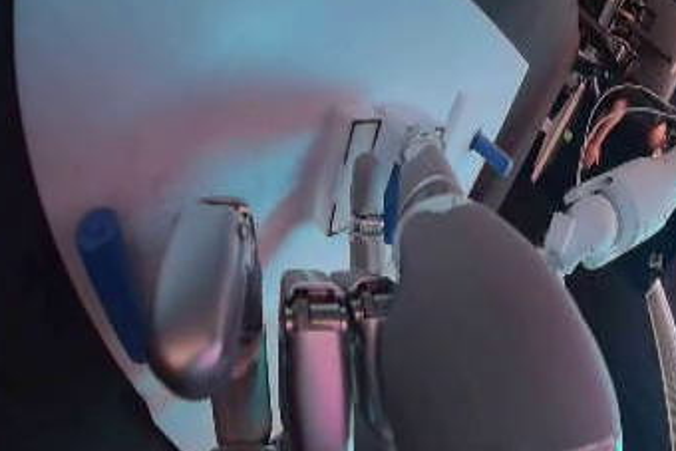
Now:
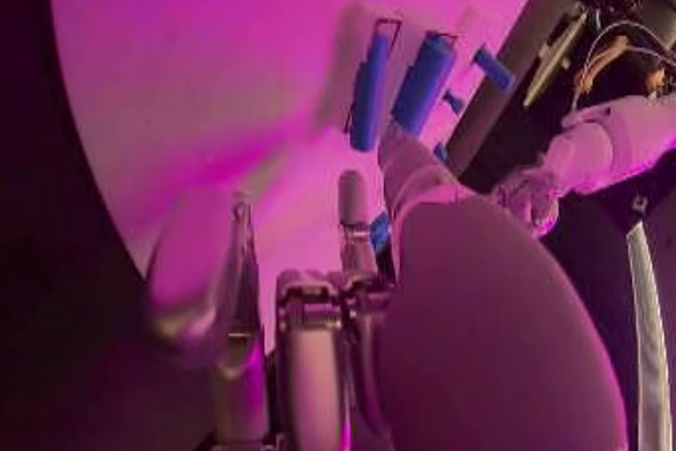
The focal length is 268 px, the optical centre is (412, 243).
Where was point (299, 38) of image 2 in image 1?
[273, 144]
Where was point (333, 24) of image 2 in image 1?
[309, 128]
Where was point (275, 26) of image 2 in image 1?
[246, 134]
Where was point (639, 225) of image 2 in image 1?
[657, 283]
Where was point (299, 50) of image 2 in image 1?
[274, 156]
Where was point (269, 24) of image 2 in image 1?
[239, 132]
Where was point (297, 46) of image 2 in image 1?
[271, 152]
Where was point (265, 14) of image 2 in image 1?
[234, 122]
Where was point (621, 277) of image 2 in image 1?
[643, 340]
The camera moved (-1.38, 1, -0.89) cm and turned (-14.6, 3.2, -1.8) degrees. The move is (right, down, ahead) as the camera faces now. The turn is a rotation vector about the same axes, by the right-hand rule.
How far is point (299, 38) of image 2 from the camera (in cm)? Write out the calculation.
In image 1: (273, 144)
Lens distortion: too large to triangulate
Depth ≈ 9.1 cm
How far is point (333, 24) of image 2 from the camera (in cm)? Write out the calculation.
In image 1: (309, 128)
Lens distortion: too large to triangulate
Depth ≈ 9.9 cm
